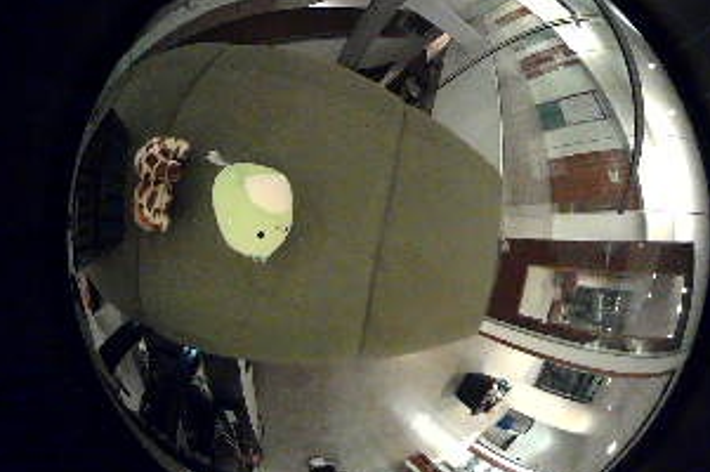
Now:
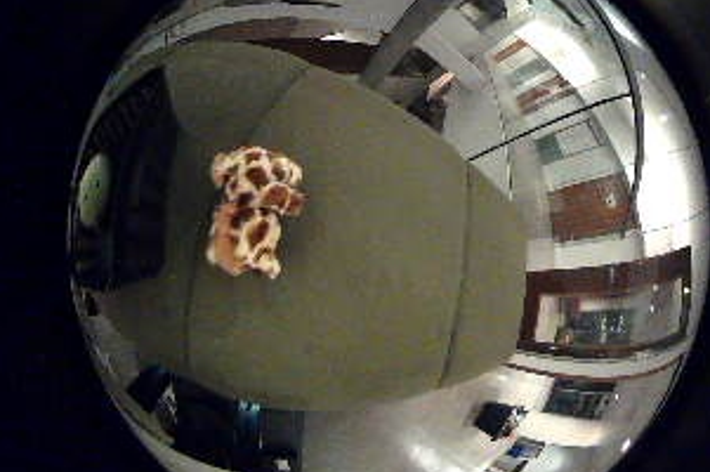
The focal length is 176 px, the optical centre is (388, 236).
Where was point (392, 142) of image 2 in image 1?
[292, 94]
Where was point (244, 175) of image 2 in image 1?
[144, 161]
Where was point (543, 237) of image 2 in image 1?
[540, 205]
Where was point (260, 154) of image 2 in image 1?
[153, 143]
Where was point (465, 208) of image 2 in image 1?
[393, 156]
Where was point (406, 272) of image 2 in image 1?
[293, 227]
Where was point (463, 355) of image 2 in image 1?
[390, 328]
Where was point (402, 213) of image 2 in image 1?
[290, 164]
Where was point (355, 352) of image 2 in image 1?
[241, 305]
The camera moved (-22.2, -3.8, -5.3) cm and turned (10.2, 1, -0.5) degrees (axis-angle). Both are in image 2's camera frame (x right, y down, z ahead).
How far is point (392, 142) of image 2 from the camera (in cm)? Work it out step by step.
Same point in image 1: (292, 94)
Lens distortion: too large to triangulate
Depth by eye ≈ 38.3 cm
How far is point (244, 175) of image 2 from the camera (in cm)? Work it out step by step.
Same point in image 1: (144, 161)
Lens distortion: too large to triangulate
Depth by eye ≈ 15.2 cm
